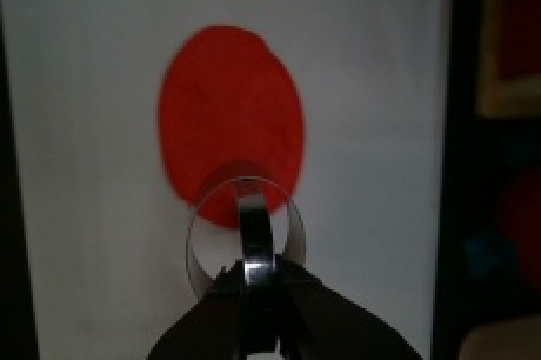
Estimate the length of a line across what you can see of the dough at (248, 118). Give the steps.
Physical size ≈ 9.0 cm
Edge pixels: (158, 110), (303, 123)
Size in pixels = √((303 - 158)² + (123 - 110)²) = 146 px
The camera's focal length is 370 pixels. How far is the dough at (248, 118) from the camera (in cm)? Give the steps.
Distance from the camera = focal length · physical size / size in pixels = 370 · 9.0 / 146 = 22.8 cm
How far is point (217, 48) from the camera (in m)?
0.22
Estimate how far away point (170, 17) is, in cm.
21.8
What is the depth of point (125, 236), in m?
0.23
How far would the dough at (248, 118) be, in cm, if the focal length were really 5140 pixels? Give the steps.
Distance from the camera = focal length · physical size / size in pixels = 5140 · 9.0 / 146 = 316.8 cm
